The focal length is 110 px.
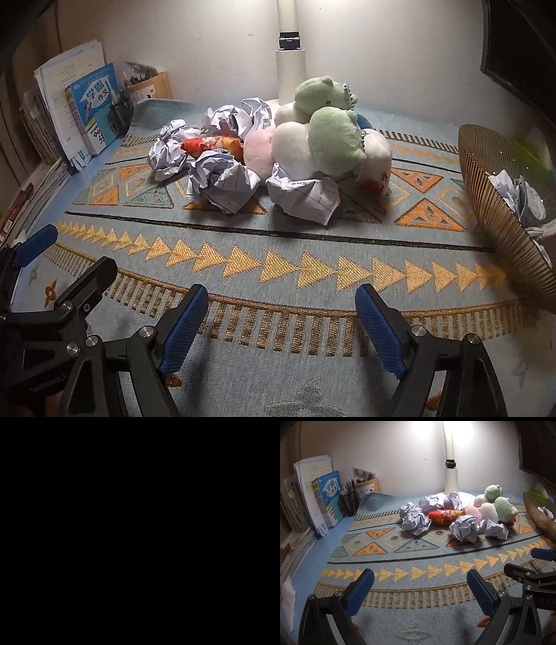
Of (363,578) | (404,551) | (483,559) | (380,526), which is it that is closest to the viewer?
(363,578)

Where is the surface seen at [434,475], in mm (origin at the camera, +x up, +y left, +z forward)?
(224, -65, 394)

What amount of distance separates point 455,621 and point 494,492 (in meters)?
0.239

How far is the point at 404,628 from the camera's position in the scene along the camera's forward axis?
0.099 m

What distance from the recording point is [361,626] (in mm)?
99

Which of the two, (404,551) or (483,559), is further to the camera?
(404,551)

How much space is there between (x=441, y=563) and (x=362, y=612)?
0.146 metres

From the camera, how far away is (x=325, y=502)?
0.296 m

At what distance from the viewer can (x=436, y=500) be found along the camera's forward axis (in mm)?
291

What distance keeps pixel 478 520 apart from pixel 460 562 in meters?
0.097

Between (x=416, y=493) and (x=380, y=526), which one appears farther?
(x=416, y=493)

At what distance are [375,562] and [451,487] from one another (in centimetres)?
32.5

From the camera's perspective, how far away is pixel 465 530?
176mm

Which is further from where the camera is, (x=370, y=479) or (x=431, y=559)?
(x=370, y=479)

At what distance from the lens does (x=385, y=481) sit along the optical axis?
0.403m

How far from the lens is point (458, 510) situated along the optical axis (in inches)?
8.87

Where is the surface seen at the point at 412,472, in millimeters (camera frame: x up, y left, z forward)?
(231, 23, 389)

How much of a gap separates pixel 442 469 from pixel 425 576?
389 millimetres

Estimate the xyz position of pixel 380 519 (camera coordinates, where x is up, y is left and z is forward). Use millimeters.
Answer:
(39, 113, 326)

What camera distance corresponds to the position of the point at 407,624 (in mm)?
104

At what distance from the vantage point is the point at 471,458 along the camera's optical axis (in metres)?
0.342

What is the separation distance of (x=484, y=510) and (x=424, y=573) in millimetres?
169

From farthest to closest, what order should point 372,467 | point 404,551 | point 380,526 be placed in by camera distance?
point 372,467 → point 380,526 → point 404,551
